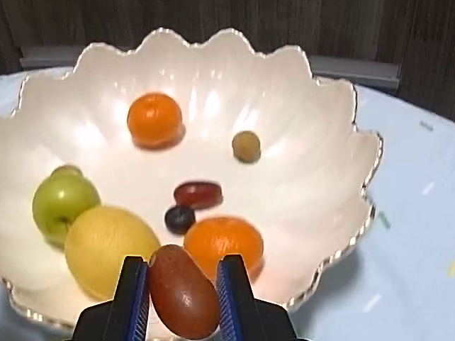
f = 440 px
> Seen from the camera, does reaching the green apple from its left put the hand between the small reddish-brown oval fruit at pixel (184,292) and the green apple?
No
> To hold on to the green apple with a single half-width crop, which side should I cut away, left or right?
Right
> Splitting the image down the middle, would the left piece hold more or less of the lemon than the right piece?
More
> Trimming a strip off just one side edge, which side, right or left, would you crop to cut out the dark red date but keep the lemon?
Right
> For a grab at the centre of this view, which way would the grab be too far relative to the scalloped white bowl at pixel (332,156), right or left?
Left
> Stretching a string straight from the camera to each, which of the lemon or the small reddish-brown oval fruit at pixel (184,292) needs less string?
The small reddish-brown oval fruit
